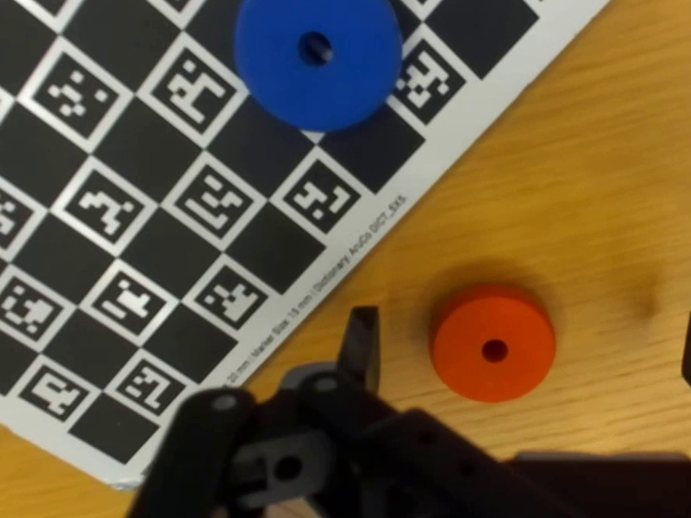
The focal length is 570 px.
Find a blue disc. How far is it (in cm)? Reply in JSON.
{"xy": [284, 65], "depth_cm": 12.9}
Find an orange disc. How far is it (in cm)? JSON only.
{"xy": [493, 344], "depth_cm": 17.2}
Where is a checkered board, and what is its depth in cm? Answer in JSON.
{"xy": [462, 135], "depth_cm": 14.8}
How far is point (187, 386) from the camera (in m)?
0.173
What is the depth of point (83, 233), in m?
0.152
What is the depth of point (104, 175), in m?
0.147
